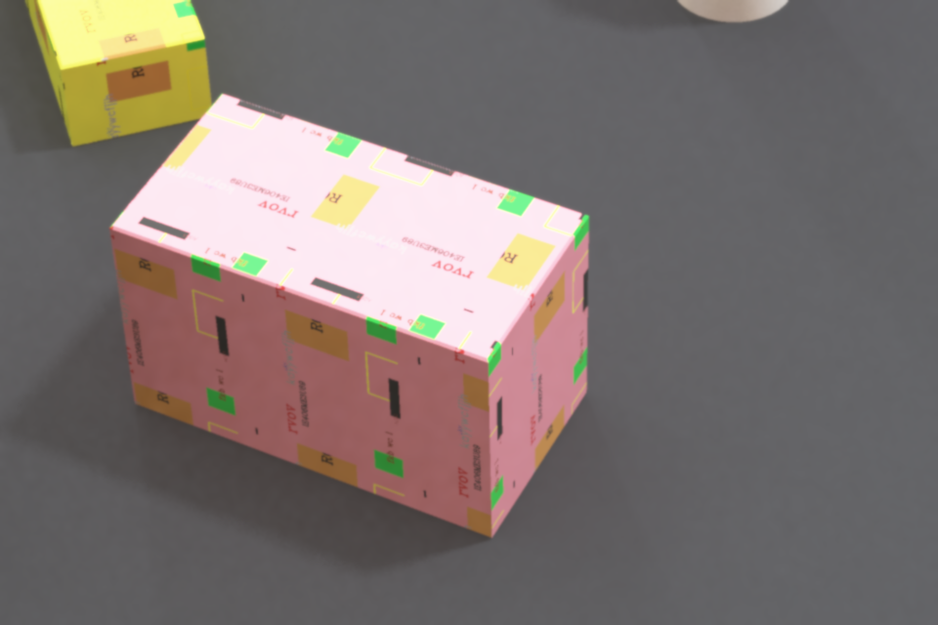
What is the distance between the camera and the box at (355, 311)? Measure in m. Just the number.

0.861

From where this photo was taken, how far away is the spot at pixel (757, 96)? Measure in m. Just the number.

1.038

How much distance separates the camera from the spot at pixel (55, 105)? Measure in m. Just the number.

1.041

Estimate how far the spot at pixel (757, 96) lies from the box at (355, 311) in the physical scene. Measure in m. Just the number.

0.233

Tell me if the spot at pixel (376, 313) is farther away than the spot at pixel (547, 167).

no

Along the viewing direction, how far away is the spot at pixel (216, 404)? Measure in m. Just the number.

0.922

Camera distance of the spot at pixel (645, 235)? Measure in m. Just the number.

0.991

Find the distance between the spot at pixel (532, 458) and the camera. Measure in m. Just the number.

0.912

